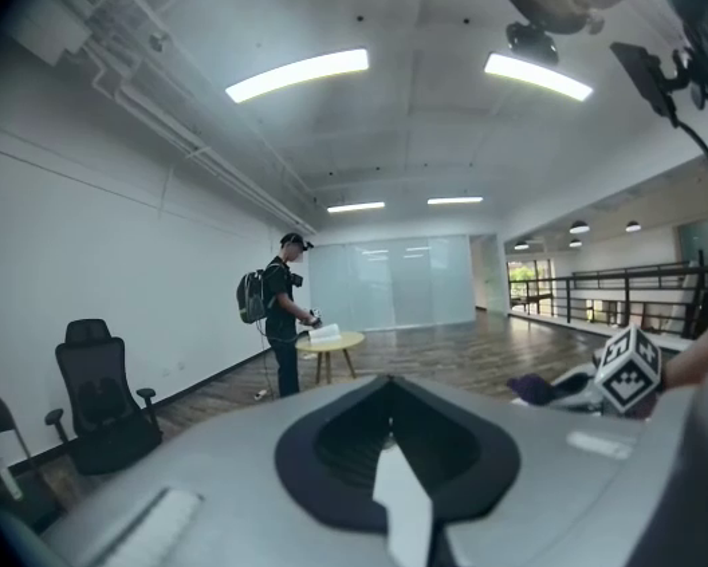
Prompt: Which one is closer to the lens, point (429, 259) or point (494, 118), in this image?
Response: Point (494, 118).

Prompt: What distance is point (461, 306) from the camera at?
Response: The depth is 13.9 ft.

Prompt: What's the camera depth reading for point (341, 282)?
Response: 15.4 ft, roughly.

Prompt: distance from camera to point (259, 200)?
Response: Looks like 9.4 ft.

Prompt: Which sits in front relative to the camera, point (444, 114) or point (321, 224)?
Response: Point (444, 114) is closest.

